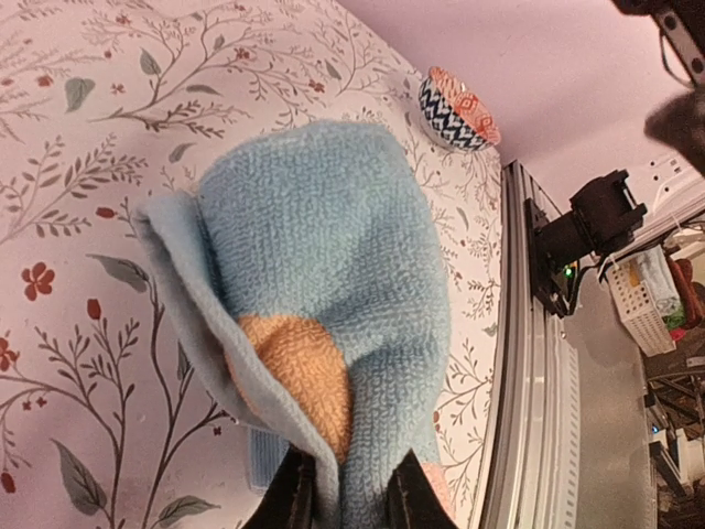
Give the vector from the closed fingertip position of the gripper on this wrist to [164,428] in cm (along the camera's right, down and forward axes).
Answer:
(-7.6, 1.8, 3.8)

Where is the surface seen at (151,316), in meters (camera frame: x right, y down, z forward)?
(-0.088, 0.026, 0.150)

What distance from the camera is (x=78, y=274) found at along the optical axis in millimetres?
136

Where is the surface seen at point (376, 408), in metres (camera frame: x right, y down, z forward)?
(0.006, 0.031, 0.073)

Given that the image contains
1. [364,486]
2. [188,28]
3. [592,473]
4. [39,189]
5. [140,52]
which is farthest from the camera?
[592,473]

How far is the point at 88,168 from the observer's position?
6.21 inches

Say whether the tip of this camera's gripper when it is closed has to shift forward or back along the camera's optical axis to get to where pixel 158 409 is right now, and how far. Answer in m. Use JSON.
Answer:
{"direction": "forward", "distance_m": 0.040}

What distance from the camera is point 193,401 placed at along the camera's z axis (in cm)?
14.5

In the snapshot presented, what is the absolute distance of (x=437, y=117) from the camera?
367mm

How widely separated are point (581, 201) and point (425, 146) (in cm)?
20.0

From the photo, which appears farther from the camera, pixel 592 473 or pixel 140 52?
pixel 592 473

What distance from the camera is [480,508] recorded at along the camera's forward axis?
0.679 feet

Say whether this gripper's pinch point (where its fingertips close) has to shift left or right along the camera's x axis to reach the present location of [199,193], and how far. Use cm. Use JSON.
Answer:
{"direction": "left", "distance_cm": 3.5}

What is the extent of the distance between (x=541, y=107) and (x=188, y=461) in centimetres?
64.9

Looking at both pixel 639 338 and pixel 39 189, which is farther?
pixel 639 338

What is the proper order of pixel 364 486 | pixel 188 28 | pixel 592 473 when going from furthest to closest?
pixel 592 473, pixel 188 28, pixel 364 486

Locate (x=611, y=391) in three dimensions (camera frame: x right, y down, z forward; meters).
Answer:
(0.394, 0.199, 0.445)

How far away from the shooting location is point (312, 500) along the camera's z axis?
0.062m

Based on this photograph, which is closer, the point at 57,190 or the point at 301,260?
the point at 301,260

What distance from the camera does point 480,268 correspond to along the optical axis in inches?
13.41

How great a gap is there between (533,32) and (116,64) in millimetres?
553

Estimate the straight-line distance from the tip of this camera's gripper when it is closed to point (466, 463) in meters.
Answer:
0.171

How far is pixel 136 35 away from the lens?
0.214 meters

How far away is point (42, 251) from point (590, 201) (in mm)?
488

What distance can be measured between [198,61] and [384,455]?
28.3cm

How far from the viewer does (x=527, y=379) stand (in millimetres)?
309

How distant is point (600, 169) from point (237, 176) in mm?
710
